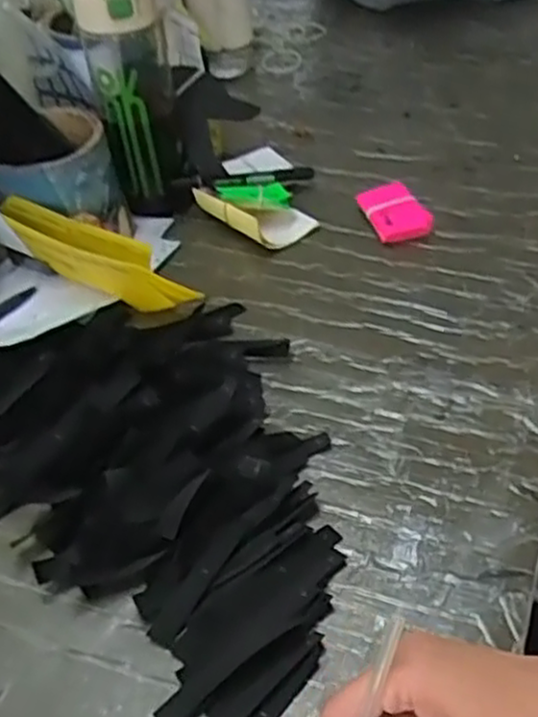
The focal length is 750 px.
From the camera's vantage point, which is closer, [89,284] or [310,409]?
[310,409]

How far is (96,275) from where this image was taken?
0.634 m

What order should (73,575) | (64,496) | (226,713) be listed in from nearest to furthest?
1. (226,713)
2. (73,575)
3. (64,496)

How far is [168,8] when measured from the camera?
0.855 meters

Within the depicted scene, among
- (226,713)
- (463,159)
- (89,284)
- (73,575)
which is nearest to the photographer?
(226,713)

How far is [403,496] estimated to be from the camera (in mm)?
478

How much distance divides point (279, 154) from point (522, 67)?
37.2 centimetres

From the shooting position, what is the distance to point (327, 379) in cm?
56.6

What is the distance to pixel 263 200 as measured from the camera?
2.309ft

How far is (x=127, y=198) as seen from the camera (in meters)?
0.739

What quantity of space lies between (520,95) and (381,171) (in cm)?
23.9

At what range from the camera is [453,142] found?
824mm

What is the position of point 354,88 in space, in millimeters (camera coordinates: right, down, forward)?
(103, -315, 916)

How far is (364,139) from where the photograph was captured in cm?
82.1

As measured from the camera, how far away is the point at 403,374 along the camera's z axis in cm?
56.0

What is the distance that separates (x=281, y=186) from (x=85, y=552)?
0.408 m

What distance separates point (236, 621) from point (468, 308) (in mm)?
326

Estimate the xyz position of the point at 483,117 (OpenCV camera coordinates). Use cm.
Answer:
(24.2, -26.8, 85.6)

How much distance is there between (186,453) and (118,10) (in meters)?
0.358

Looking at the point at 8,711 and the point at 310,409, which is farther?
the point at 310,409

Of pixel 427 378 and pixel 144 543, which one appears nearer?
pixel 144 543

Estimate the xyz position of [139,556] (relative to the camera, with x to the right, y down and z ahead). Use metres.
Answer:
(-0.077, 0.118, 0.447)

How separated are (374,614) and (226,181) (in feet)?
1.505
